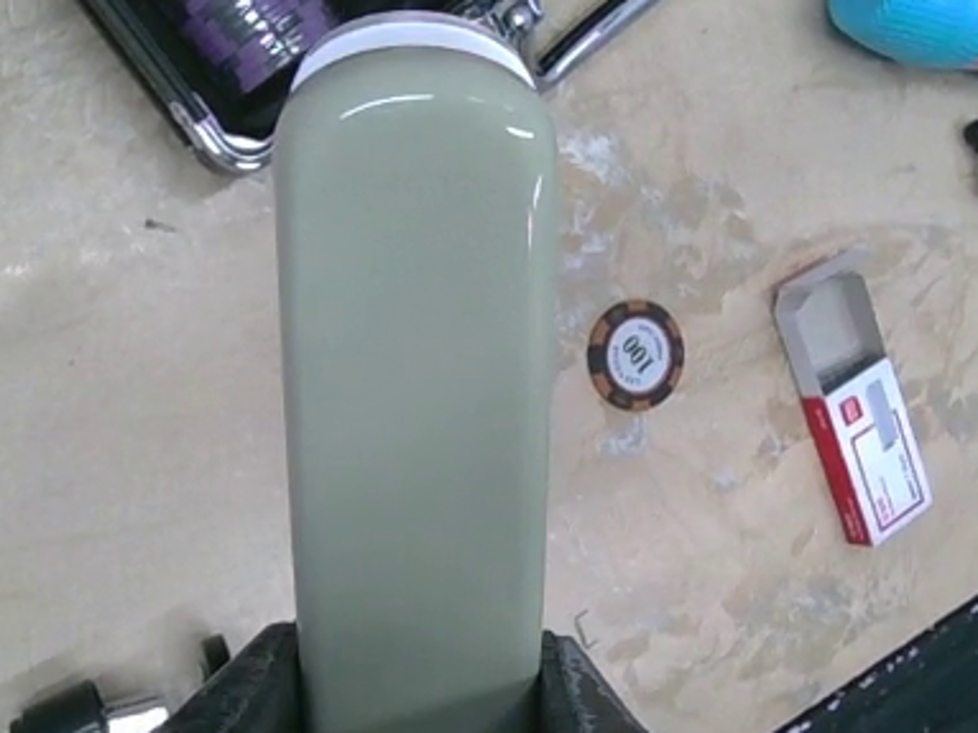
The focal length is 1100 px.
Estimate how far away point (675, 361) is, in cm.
40.3
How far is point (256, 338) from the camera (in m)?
0.338
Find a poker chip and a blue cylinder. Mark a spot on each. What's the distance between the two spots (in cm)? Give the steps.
Poker chip: pixel (634, 346), depth ≈ 39.5 cm
Blue cylinder: pixel (928, 1), depth ≈ 39.0 cm
Difference across the image ≈ 16.2 cm
Depth difference = 39.5 - 39.0 = 0.5 cm
Total distance = √(difference across the image² + depth difference²) = √(16.2² + 0.5²) = 16.2 cm
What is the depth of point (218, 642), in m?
0.338
